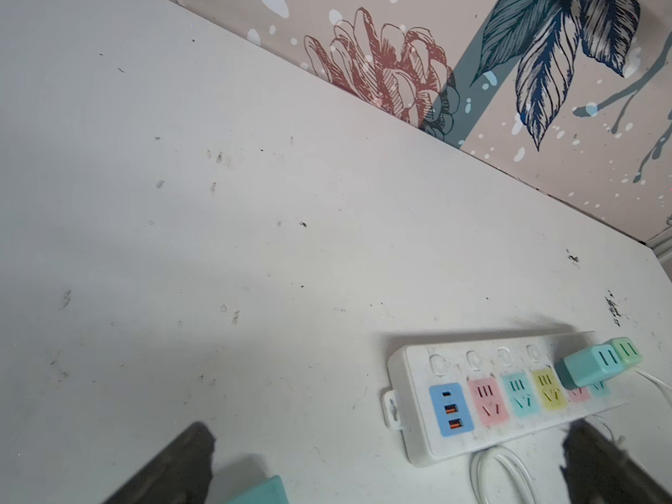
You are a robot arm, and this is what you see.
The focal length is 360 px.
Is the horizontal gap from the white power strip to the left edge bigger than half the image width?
yes

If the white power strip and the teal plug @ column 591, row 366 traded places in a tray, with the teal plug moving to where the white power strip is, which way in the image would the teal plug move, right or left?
left

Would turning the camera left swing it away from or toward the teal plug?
away from

